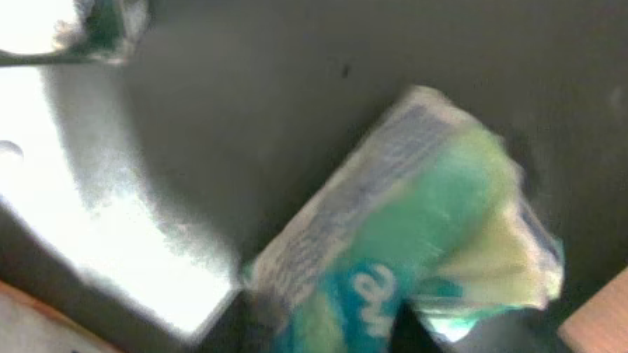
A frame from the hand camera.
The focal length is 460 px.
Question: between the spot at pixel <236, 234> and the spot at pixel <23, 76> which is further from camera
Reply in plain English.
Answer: The spot at pixel <236, 234> is further away.

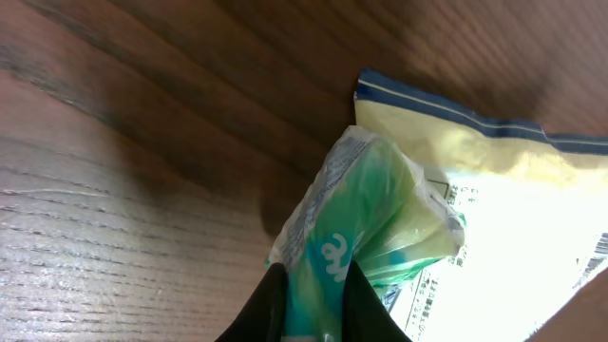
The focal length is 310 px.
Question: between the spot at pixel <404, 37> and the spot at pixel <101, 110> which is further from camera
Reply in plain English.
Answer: The spot at pixel <404, 37> is further away.

